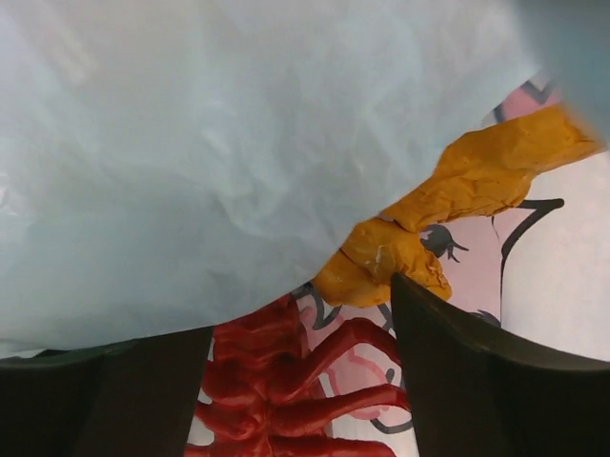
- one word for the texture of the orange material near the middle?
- Wrinkled
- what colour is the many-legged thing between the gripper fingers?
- It's red.
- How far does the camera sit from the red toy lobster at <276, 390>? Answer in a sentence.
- The depth is 13.4 cm.
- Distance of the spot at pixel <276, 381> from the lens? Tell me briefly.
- 13.6 cm, roughly.
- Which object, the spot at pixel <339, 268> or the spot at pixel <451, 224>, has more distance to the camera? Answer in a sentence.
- That would be the spot at pixel <451, 224>.
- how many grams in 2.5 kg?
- 2500 grams
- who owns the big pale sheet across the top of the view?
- Can't tell who owns it from the photo.
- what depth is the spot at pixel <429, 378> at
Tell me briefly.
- Close to 10.1 cm.
